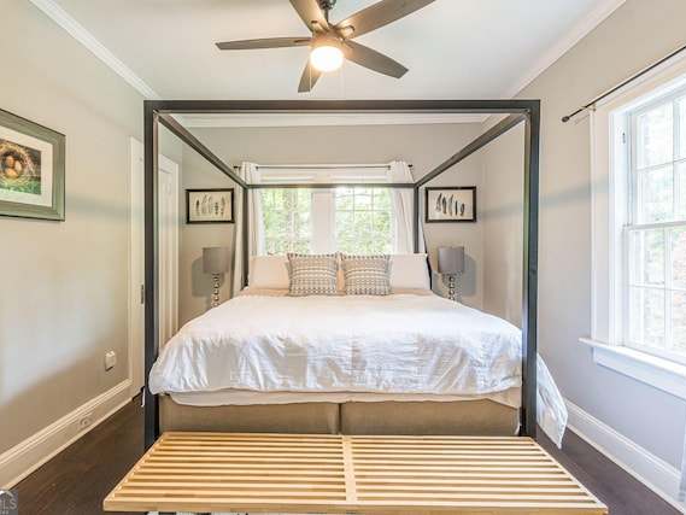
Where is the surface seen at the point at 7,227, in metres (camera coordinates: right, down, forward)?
(-1.67, -0.15, 1.58)

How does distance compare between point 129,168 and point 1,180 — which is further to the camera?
point 129,168

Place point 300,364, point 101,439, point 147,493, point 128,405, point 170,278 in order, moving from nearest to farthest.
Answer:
point 147,493 → point 300,364 → point 101,439 → point 128,405 → point 170,278

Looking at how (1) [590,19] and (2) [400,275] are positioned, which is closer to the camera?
(1) [590,19]

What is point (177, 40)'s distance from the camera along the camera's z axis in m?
2.20

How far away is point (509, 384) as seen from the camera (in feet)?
4.84

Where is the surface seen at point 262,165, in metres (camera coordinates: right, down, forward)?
(-0.86, -0.97, 3.48)

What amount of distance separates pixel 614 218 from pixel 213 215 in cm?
331

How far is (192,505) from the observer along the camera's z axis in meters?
1.00

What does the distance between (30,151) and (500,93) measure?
3549 mm

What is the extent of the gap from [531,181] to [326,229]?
230 cm

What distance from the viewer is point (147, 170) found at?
1.38 m

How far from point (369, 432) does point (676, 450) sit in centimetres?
143

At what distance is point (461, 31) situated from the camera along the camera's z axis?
2202 mm

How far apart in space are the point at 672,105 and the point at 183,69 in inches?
122

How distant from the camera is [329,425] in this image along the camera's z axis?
1452 mm

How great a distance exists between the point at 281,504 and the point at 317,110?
1502 mm

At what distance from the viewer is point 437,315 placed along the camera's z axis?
5.96ft

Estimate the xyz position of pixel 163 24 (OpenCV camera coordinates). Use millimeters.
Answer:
(-1135, -1466, 2044)

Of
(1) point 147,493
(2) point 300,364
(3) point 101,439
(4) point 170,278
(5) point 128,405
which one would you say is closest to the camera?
(1) point 147,493

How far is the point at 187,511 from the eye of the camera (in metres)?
0.99

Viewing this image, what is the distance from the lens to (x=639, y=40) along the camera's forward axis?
5.96 feet

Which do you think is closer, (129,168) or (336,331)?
(336,331)
